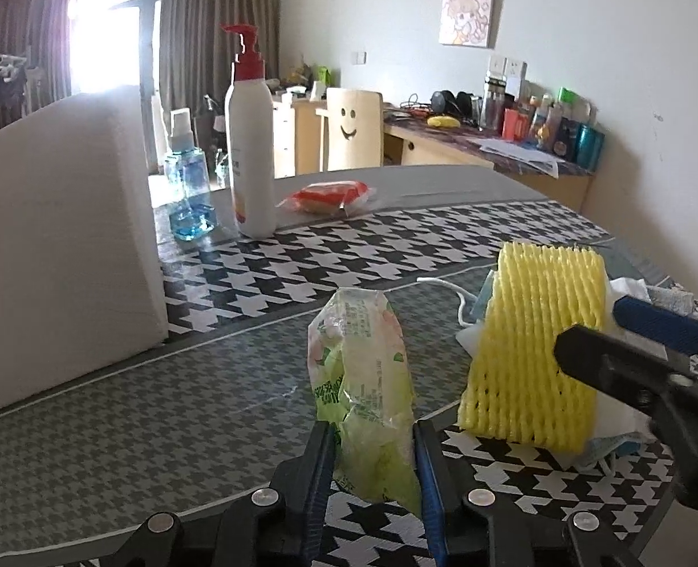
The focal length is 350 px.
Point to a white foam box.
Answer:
(39, 240)

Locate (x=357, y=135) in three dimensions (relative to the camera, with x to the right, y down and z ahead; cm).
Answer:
(2.1, -49.9, 110.7)

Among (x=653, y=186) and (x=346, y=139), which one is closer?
(x=653, y=186)

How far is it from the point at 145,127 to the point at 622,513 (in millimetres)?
3978

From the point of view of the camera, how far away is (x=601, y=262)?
16.2cm

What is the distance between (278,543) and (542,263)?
0.187 meters

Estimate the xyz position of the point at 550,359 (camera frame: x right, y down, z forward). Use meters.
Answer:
(0.099, 0.034, 0.149)

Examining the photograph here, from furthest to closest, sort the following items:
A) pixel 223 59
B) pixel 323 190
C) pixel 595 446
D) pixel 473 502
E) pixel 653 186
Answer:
pixel 223 59 → pixel 653 186 → pixel 323 190 → pixel 595 446 → pixel 473 502

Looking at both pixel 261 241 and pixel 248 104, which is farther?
pixel 261 241

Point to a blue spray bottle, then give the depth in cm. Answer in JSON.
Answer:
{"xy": [187, 182], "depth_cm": 29.8}

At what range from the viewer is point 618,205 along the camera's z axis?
35.04 inches

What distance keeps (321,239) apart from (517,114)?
3.469 feet

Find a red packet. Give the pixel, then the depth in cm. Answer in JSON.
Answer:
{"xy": [329, 197], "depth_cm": 35.5}

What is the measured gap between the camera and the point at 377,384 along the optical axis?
0.376 feet

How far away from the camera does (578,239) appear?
1.256ft

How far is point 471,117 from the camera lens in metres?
1.177

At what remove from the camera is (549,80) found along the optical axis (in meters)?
0.977

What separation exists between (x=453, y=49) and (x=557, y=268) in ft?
5.287

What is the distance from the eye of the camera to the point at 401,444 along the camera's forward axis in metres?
0.102

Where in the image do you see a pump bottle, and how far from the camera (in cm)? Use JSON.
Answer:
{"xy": [251, 143], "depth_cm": 27.1}

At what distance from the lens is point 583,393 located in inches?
5.29

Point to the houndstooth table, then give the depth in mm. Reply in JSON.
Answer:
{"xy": [267, 262], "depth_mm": 285}
